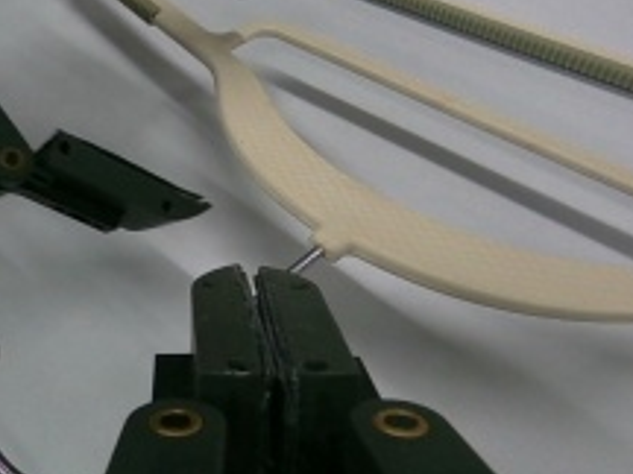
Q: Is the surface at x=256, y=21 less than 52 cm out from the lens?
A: yes
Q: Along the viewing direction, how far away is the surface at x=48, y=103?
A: 21.6 cm
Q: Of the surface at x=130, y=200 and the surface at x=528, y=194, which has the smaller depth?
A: the surface at x=130, y=200
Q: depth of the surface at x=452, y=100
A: 20.7 cm
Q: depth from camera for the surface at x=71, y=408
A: 15.1 cm
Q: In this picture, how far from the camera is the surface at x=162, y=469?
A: 5.9 cm
